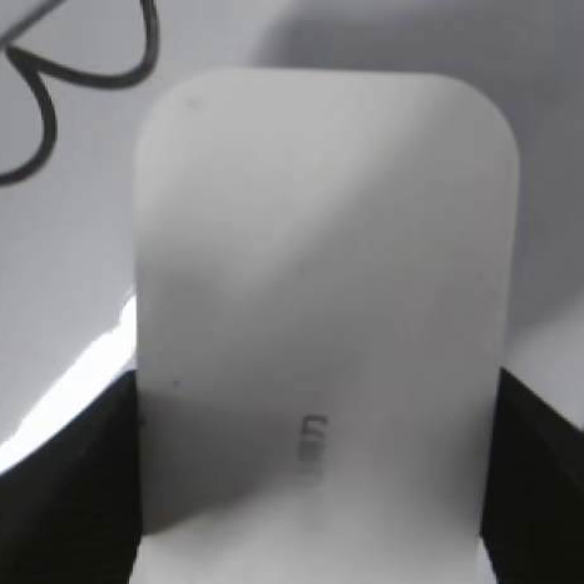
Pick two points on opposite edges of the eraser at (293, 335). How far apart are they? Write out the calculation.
Real span: about 6.1 cm
Edge pixels: (137, 335), (503, 335)
Apparent span = 503 - 137 = 366 px
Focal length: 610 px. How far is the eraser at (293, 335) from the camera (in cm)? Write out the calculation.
Depth = focal length * real span / apparent span = 610 * 6.1 / 366 = 10.2 cm
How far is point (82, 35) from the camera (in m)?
0.138
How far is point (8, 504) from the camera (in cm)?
7.5
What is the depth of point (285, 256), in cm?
10.0
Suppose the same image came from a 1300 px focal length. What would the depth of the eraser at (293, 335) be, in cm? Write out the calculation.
Depth = focal length * real span / apparent span = 1300 * 6.1 / 366 = 21.7 cm
